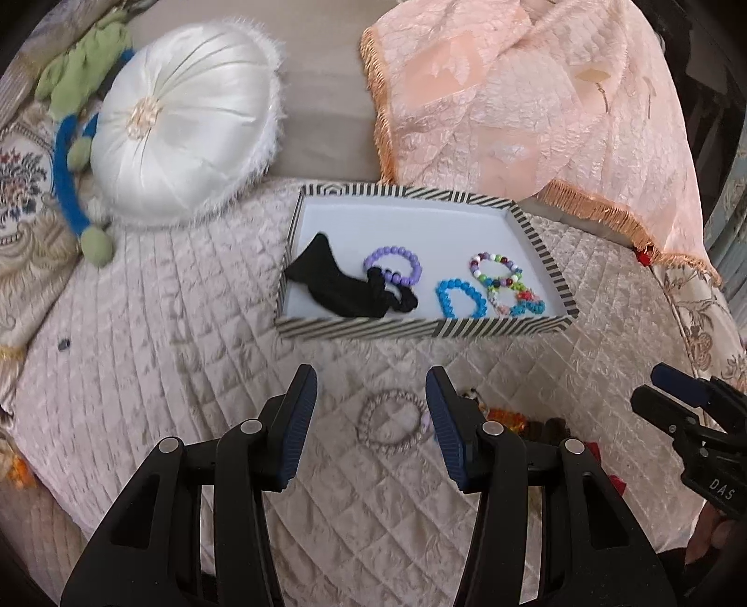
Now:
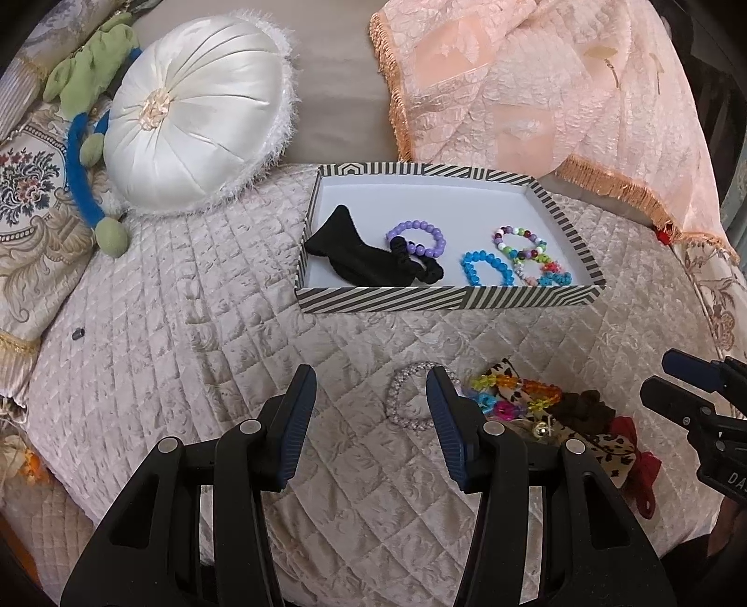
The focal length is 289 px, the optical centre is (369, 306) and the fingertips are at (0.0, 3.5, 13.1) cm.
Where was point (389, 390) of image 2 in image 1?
[362, 416]
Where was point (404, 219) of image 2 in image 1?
[382, 244]
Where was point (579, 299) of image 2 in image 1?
[551, 327]
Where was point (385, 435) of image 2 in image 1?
[358, 457]
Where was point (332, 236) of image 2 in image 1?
[310, 266]
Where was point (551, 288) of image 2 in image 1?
[523, 319]
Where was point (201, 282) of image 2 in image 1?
[184, 301]
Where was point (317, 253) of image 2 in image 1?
[296, 280]
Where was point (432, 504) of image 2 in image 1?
[401, 521]
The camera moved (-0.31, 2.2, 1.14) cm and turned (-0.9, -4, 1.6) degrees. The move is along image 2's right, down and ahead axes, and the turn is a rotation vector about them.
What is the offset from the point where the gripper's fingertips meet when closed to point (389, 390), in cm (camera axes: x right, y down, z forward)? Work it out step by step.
In image 1: (362, 416)
Lens distortion: too large to triangulate
Depth by eye ≈ 21.4 cm
Right of the camera ≈ 1.5 cm
Down from the camera ≈ 6.4 cm
From the fingertips = (right, down, depth) - fingertips = (1.5, 6.4, 21.4) - (0.0, 3.5, 13.1) = (1.5, 2.9, 8.3) cm
Between the fingers? no
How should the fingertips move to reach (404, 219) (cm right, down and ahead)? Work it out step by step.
In image 1: (382, 244)
Lens distortion: too large to triangulate
Depth by eye ≈ 33.8 cm
Right of the camera ≈ 4.2 cm
Down from the camera ≈ -10.5 cm
From the fingertips = (right, down, depth) - fingertips = (4.2, -10.5, 33.8) - (0.0, 3.5, 13.1) = (4.2, -14.0, 20.7) cm
Between the fingers? no
